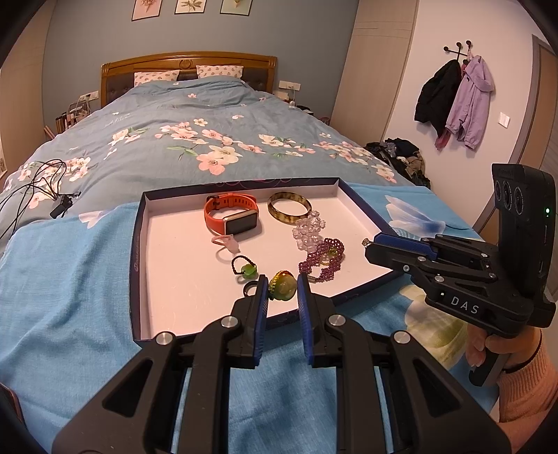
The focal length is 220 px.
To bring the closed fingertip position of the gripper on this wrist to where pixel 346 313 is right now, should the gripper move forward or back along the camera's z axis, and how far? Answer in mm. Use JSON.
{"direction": "forward", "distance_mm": 59}

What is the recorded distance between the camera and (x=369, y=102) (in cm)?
183.0

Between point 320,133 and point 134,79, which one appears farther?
point 134,79

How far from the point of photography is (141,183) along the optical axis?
1.238 feet

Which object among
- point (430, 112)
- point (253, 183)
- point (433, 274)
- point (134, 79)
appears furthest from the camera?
point (134, 79)

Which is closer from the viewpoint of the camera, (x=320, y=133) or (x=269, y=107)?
(x=320, y=133)

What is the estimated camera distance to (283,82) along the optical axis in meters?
1.972

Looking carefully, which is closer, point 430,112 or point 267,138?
point 267,138

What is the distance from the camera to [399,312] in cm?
19.6

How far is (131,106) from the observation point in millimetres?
985

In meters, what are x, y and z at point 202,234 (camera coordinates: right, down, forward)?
(-0.090, 0.010, 0.233)

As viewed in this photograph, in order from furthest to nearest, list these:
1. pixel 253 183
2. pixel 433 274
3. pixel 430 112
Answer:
pixel 430 112 → pixel 253 183 → pixel 433 274

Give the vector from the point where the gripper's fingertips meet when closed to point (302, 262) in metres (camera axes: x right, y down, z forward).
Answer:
(0.022, 0.005, 0.095)

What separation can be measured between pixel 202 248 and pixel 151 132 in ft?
1.827

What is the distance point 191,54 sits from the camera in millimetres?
1395

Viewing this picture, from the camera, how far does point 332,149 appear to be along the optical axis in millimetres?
830

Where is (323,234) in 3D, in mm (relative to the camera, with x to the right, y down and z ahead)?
(53, 12, 273)

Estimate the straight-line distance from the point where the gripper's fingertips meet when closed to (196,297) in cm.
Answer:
9.2

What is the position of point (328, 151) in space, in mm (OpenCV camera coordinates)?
(184, -288, 797)

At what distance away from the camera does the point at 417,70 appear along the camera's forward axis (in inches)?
47.38

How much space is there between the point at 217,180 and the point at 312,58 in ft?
7.568

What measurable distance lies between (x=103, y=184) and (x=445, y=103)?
1.841 metres

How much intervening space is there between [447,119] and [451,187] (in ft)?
1.685

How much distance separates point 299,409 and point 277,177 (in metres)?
0.466

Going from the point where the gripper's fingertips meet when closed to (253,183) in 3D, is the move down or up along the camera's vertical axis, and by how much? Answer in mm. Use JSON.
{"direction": "up", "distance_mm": 91}

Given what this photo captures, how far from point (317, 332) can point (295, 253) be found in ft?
0.534

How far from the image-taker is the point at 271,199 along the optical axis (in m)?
0.296
